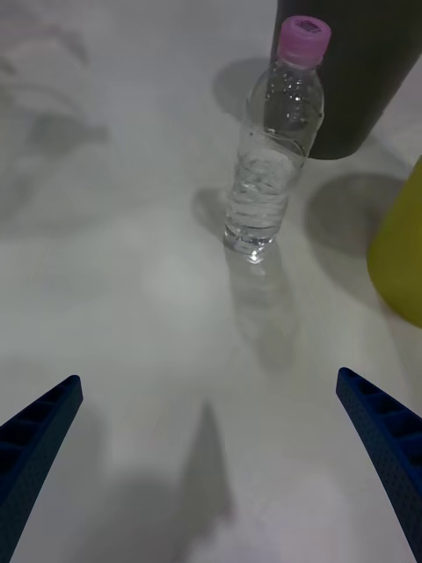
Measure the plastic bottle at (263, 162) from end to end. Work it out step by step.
Real size ≈ 21.4 cm
Edge pixels: (230, 247), (319, 20)
Size in pixels = √((319 - 230)² + (247 - 20)²) = 244 px
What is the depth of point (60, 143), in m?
0.45
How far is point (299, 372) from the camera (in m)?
0.32
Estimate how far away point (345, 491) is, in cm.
27.5
